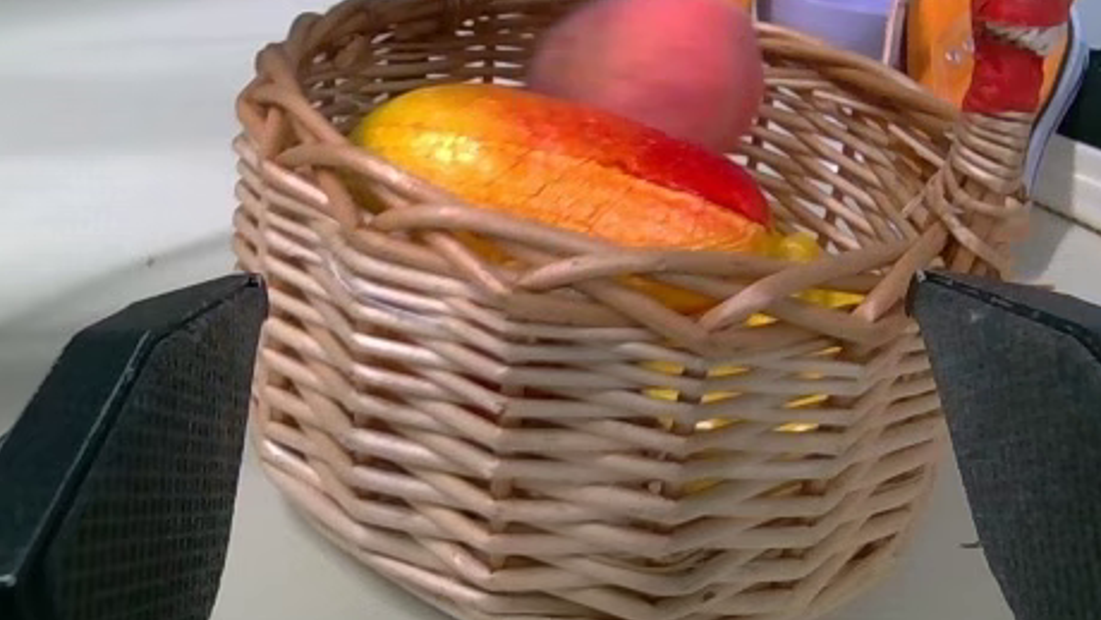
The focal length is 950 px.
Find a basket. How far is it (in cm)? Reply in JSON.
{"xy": [604, 475], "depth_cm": 17.8}
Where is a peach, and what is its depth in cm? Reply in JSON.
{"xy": [664, 56], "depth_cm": 27.6}
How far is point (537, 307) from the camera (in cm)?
16.3
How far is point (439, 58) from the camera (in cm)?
30.9
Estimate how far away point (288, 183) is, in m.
0.19
